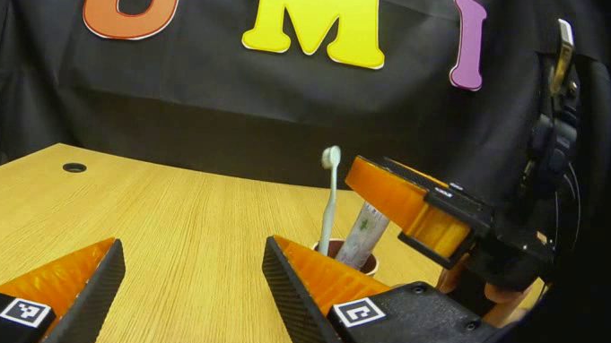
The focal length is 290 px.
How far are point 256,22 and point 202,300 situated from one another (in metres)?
0.602

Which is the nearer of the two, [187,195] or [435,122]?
[187,195]

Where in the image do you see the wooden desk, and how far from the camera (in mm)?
[167, 219], 379 mm

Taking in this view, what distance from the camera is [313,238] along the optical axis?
0.462 m

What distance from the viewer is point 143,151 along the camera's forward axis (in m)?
0.603

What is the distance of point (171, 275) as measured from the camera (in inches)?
10.74

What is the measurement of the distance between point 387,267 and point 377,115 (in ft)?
1.355

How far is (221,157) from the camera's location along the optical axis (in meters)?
0.646

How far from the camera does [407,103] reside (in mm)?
681

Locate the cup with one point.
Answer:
(370,265)

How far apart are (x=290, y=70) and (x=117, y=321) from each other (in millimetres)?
601

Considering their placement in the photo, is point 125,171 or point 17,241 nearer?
point 17,241

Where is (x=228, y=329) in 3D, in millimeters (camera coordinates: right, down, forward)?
(-54, 173, 230)

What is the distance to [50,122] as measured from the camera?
49.5cm

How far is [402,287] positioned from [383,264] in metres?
0.342

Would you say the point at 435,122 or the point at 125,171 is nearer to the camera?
the point at 125,171

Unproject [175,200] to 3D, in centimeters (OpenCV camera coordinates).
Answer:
(-21.7, 6.1, 45.2)

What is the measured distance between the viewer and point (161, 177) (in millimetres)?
533

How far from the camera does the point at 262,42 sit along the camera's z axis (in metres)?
0.570

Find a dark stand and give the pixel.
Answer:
(562, 58)
